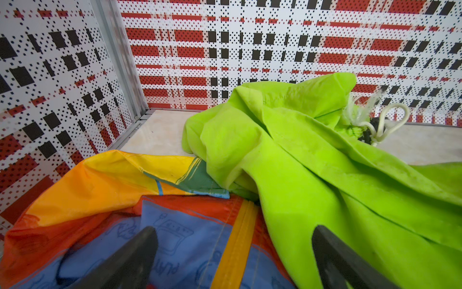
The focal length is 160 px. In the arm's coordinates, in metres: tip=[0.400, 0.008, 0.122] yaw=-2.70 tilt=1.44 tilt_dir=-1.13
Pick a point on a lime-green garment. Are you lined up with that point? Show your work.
Lime-green garment: pixel (299, 162)
Going straight down, the gripper lands at: (231, 262)
Error right in the picture ≈ 0.066 m
Error up in the picture ≈ 0.067 m
Picture right, in the arm's axes = (cos(yaw), sin(yaw)) = (cos(-2.70), sin(-2.70)) = (-0.904, -0.427)
Picture up, in the arm's axes = (-sin(yaw), cos(yaw)) = (0.427, -0.904)
Move = error right * picture right + error up * picture up = 0.066 * (-0.904, -0.427) + 0.067 * (0.427, -0.904) = (-0.031, -0.089) m
Goal = tip + move = (0.400, 0.008) + (-0.031, -0.089) = (0.369, -0.081) m
Length of the move = sqrt((-0.031)^2 + (-0.089)^2) = 0.094 m
Lined up (within 0.02 m)? 0.094 >= 0.02, so no
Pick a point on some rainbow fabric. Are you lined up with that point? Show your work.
Rainbow fabric: pixel (112, 180)
Going straight down, the gripper lands at: (231, 262)
Error right in the picture ≈ -0.116 m
Error up in the picture ≈ 0.064 m
Picture right, in the arm's axes = (cos(yaw), sin(yaw)) = (cos(-2.70), sin(-2.70)) = (-0.904, -0.427)
Picture up, in the arm's axes = (-sin(yaw), cos(yaw)) = (0.427, -0.904)
Move = error right * picture right + error up * picture up = -0.116 * (-0.904, -0.427) + 0.064 * (0.427, -0.904) = (0.132, -0.008) m
Goal = tip + move = (0.400, 0.008) + (0.132, -0.008) = (0.532, 0.000) m
Length of the move = sqrt(0.132^2 + (-0.008)^2) = 0.132 m
Lined up (within 0.02 m)? 0.132 >= 0.02, so no
